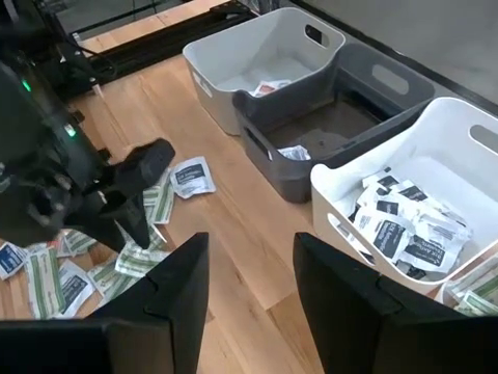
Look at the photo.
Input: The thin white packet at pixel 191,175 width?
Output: roughly 1.9 in
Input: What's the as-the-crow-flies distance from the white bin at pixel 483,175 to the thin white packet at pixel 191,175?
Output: roughly 12.8 in
